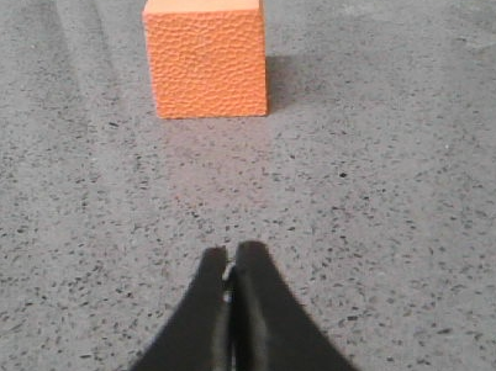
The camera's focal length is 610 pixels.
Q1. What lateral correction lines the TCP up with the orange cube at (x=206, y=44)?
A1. 1.7 centimetres to the left

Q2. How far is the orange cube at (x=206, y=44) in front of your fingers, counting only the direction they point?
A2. 19.8 centimetres

